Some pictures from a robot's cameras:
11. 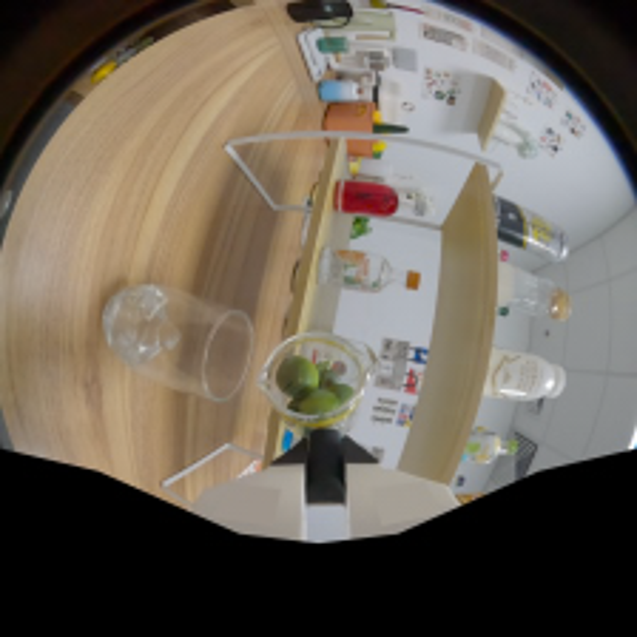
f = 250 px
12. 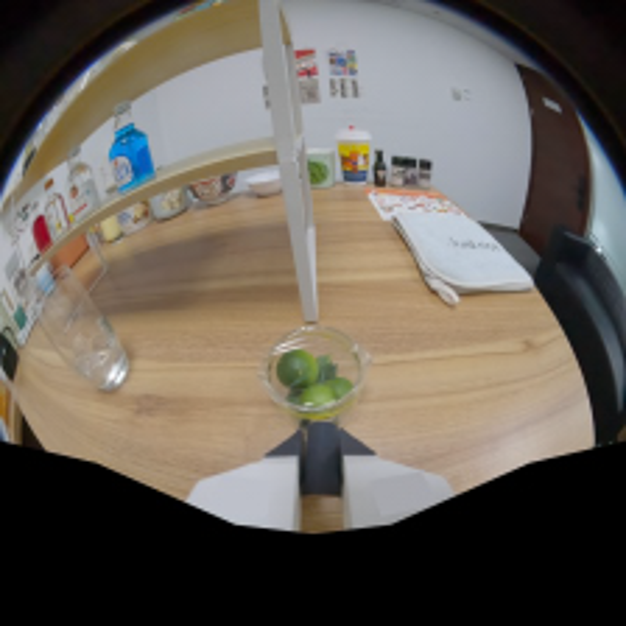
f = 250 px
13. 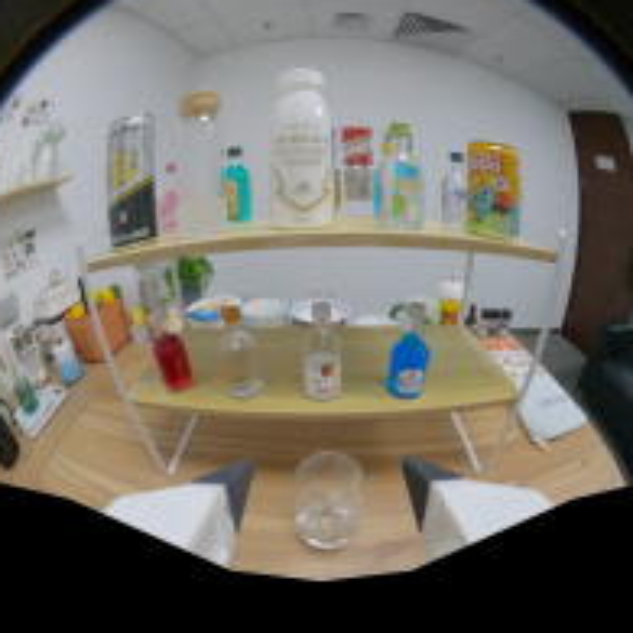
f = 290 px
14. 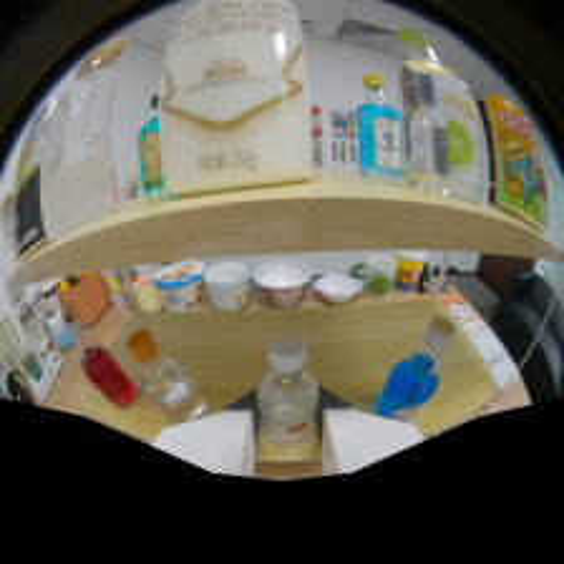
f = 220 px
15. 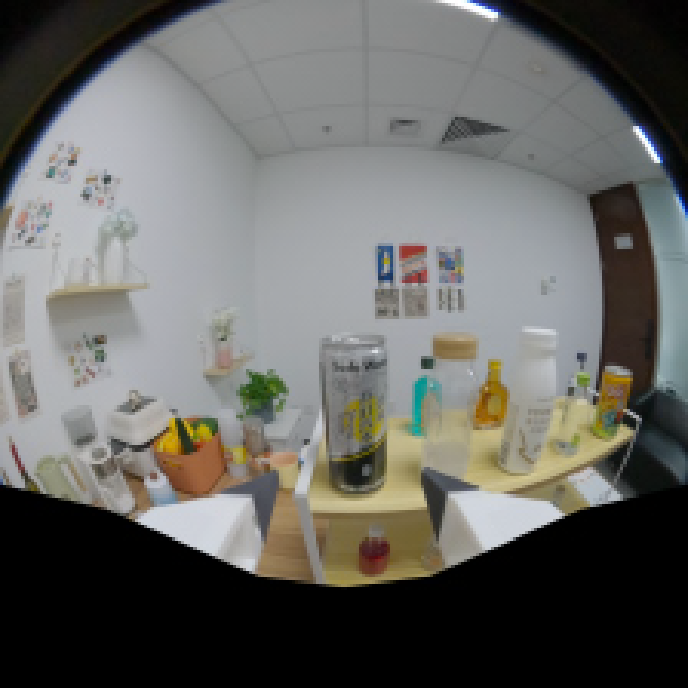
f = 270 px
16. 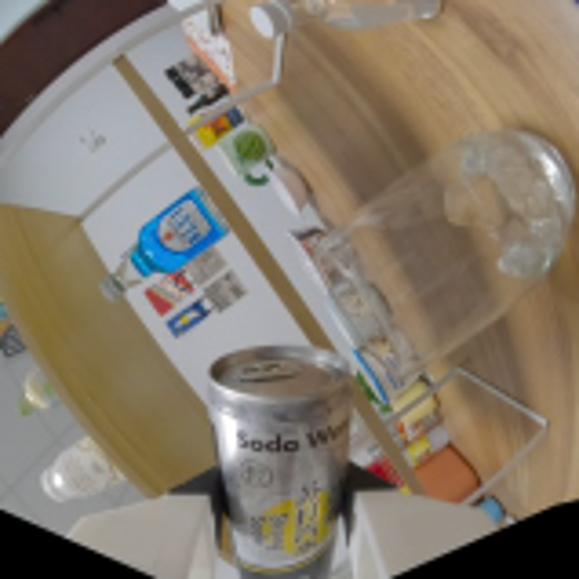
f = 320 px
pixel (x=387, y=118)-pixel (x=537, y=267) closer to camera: Pixel (x=537, y=267)
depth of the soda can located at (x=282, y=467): 9 cm
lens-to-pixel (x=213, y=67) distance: 54 cm
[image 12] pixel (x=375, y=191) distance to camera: 51 cm
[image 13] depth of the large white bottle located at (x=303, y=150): 19 cm
